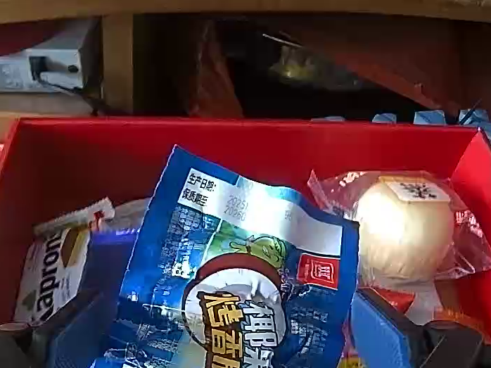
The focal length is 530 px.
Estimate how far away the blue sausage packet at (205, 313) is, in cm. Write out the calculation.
Physical size ≈ 6.4 cm
Edge pixels: (121, 285), (338, 358)
Size in pixels = sqrt((338 - 121)^2 + (358 - 285)^2) = 229 px
Distance from the camera = focal length * physical size / size in pixels = 530 * 6.4 / 229 = 14.8 cm
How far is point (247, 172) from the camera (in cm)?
31.1
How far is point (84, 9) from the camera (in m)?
0.273
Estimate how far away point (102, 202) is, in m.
0.275
